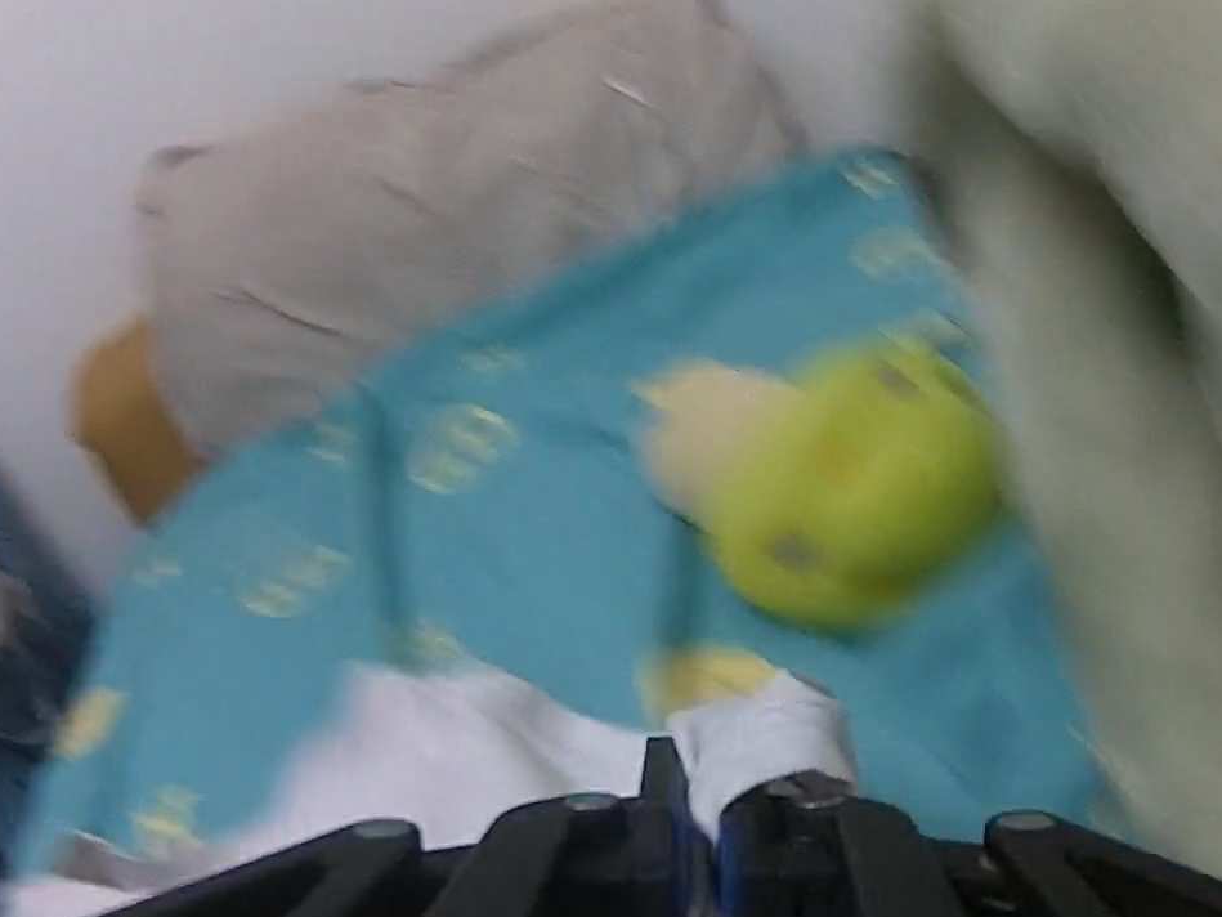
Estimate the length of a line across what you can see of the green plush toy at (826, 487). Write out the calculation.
True span ≈ 11.0 cm
Edges: (809, 367), (846, 629)
Span in the image = √((846 - 809)² + (629 - 367)²) = 265 px
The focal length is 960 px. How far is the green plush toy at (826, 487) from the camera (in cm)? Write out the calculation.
Distance from the camera = focal length × true span / span in the image = 960 × 11.0 / 265 = 39.8 cm
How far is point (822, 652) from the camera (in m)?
0.379
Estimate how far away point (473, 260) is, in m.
0.850
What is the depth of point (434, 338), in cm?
83.2
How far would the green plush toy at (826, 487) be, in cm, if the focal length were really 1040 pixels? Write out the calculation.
Distance from the camera = focal length × true span / span in the image = 1040 × 11.0 / 265 = 43.2 cm
